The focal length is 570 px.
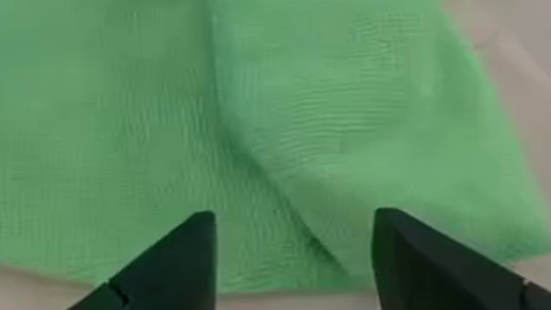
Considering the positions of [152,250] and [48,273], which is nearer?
[152,250]

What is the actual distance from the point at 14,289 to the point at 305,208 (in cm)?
8.8

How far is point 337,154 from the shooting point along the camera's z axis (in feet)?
0.50

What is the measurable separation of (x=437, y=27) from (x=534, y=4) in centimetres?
4.5

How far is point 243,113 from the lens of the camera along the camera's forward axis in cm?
15.5

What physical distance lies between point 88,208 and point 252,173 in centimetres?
5.1

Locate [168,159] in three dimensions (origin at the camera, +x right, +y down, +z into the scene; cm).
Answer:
(-3.4, 0.1, 17.6)

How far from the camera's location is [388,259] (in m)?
0.10

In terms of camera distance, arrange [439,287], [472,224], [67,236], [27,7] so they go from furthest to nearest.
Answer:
[27,7] > [67,236] > [472,224] > [439,287]

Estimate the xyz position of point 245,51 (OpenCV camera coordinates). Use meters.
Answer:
(-0.009, -0.029, 0.158)

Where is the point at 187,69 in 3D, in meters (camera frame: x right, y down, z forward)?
(-0.029, -0.028, 0.185)

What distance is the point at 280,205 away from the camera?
16.9 centimetres

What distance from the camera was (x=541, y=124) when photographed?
7.08 inches

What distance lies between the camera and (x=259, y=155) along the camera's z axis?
0.15 m

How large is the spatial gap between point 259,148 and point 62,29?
3.49 inches

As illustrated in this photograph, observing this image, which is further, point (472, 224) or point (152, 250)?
point (472, 224)

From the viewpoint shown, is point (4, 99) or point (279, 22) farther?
point (4, 99)

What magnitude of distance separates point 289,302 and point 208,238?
0.08 meters

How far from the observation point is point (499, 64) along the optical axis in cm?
18.6

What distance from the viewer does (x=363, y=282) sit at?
0.16 metres

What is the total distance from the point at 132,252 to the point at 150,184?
2.1 cm

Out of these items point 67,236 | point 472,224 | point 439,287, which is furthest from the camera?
point 67,236

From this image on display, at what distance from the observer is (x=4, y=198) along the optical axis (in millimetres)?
172
